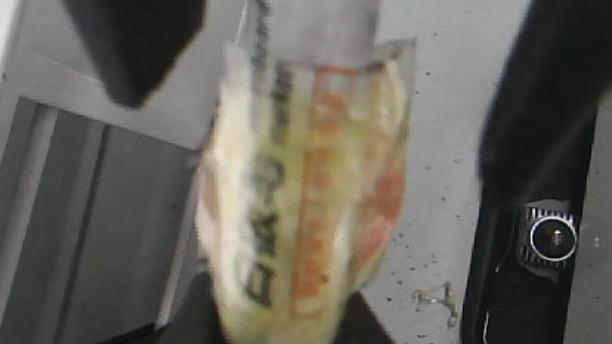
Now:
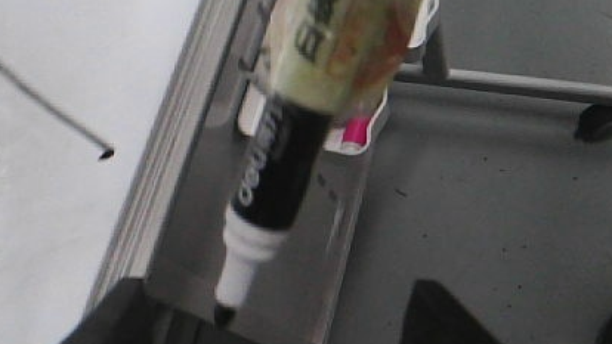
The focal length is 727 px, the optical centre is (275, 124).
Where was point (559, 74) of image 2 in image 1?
out of view
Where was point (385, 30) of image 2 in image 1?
moved
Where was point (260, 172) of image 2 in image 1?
moved
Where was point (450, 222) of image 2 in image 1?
hidden
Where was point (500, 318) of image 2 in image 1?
hidden
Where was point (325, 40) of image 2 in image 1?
moved
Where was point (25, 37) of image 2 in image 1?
out of view
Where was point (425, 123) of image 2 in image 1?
out of view
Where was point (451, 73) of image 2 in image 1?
out of view
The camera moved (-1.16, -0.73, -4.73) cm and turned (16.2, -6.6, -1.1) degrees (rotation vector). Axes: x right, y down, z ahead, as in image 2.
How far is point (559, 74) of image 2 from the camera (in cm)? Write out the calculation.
Match in image 1: out of view, so can't triangulate
Depth ≈ 113.2 cm
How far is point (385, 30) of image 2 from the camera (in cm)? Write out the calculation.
Match in image 1: it moved, so can't triangulate
Depth ≈ 13.7 cm
